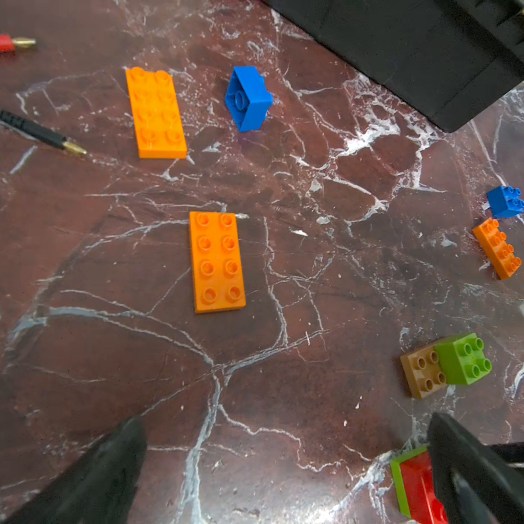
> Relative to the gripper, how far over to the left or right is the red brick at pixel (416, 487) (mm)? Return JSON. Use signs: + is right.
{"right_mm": 88}
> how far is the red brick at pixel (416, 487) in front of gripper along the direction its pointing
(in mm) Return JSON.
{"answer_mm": 48}
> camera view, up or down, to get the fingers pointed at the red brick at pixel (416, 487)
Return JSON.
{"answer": "down"}
